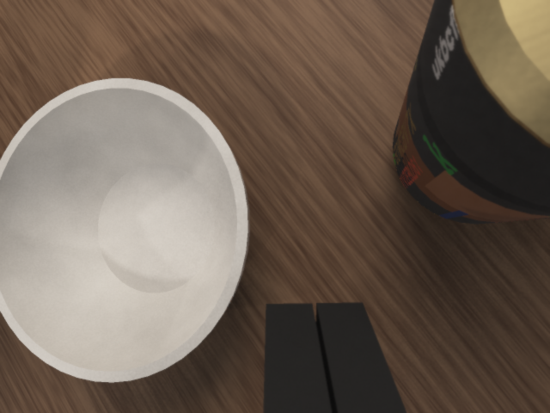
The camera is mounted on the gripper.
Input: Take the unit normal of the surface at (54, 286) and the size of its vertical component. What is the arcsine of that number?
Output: 34°
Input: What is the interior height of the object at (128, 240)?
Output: 3.8 centimeters
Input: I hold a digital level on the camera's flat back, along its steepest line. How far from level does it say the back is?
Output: 14°
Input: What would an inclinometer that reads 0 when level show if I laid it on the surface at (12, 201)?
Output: 70°
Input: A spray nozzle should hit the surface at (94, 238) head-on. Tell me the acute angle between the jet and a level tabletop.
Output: 48°
